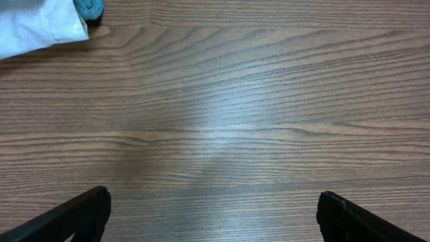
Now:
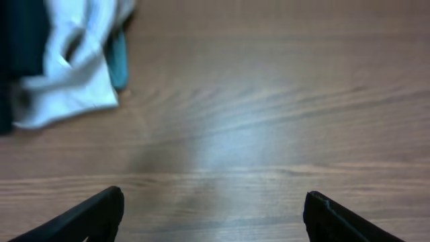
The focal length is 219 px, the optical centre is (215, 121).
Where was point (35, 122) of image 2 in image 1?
out of view
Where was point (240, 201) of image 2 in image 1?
[244, 164]
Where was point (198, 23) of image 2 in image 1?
out of view
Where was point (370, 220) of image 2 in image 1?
[392, 186]
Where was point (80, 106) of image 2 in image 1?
[36, 40]
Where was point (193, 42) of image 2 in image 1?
out of view
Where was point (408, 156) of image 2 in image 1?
out of view
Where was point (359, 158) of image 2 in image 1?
[386, 116]
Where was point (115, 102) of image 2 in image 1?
[85, 37]
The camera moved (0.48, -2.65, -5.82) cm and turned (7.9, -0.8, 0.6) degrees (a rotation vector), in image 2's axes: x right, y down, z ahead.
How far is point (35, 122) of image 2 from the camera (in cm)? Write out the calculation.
Same point in image 1: out of view, so can't triangulate
Depth by eye: about 27.1 cm
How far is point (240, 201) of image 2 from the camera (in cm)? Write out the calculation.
Same point in image 1: (244, 164)
Lens distortion: small
Without the rotation = (244, 164) rotated by (-7.9, 0.8, -0.6) degrees = (249, 196)
Shift in x = 249 - 240 = 9 px, too small to triangulate
Depth by eye: about 31.1 cm
